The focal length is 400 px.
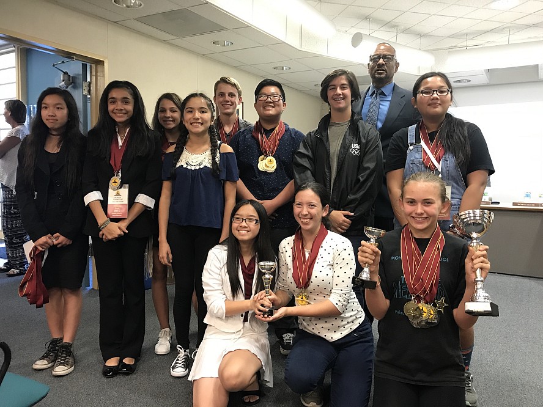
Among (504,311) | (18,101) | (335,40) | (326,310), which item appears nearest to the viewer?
(326,310)

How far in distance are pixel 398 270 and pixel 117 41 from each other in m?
4.41

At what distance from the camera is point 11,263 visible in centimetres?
510

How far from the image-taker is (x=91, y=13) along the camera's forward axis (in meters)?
4.33

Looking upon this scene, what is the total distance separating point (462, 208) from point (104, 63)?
399 cm

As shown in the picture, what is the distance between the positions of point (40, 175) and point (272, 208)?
1524mm

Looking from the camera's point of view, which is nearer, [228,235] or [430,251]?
[430,251]

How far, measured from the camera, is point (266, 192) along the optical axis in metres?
2.72

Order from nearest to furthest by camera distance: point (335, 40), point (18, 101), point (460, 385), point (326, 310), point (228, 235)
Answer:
point (460, 385), point (326, 310), point (228, 235), point (18, 101), point (335, 40)

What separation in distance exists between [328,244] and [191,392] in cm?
119

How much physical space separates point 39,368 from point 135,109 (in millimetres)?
1813

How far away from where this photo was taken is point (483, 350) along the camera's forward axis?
309 cm

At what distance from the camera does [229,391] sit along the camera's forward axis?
202 centimetres

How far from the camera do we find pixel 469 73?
7.53m

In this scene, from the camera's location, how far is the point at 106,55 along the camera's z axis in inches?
180

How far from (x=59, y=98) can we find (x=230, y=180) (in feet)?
4.09

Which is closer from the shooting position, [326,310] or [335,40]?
[326,310]

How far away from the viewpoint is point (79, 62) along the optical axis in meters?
4.49

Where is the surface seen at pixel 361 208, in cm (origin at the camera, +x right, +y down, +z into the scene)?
(56, 3, 248)

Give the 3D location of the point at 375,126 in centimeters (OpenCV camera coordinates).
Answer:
(76, -56, 288)

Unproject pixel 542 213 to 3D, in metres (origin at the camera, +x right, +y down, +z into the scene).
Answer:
(3.78, 0.14, 5.53)

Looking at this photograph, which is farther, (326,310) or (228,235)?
(228,235)

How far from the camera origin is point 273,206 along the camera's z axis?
105 inches
